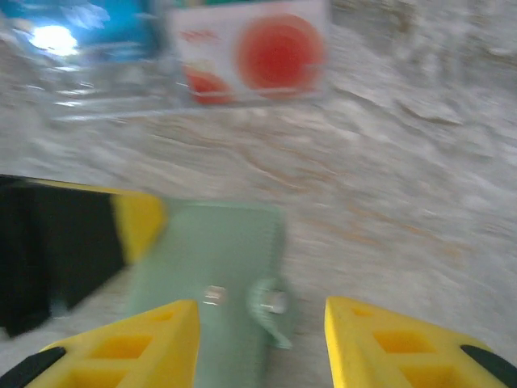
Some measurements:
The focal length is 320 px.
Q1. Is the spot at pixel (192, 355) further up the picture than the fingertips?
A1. no

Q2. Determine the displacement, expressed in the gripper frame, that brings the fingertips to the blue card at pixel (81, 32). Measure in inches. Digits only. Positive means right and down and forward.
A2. (-4.3, -3.1, +5.8)

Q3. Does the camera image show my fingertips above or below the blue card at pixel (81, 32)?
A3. below

